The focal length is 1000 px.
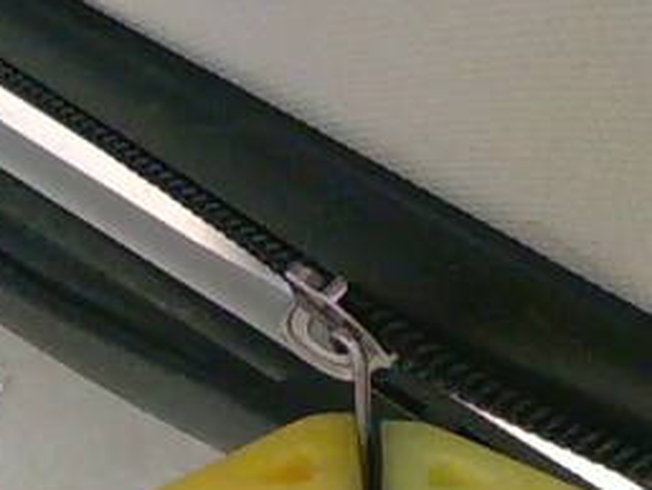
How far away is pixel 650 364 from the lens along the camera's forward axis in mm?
83

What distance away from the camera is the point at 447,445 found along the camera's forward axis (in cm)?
8.7

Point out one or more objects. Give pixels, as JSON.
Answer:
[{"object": "slider", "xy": [326, 316]}]

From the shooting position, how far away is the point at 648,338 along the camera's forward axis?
83mm

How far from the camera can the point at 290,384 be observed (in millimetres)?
109

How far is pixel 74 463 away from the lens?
8.36 inches

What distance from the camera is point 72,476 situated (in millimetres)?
211
